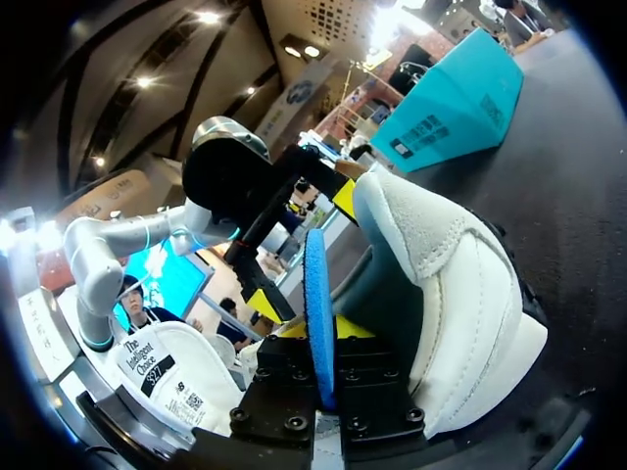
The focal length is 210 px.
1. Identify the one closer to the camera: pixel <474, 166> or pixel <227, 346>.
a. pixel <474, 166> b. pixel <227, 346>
a. pixel <474, 166>
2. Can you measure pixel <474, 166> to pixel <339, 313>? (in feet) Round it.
1 ft
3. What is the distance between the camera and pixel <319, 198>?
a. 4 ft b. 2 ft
a. 4 ft
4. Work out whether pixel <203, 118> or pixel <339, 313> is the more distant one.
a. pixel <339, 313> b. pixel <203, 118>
b. pixel <203, 118>
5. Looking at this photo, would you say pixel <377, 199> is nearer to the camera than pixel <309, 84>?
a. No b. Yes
b. Yes
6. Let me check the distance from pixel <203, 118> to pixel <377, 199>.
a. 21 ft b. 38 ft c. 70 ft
a. 21 ft
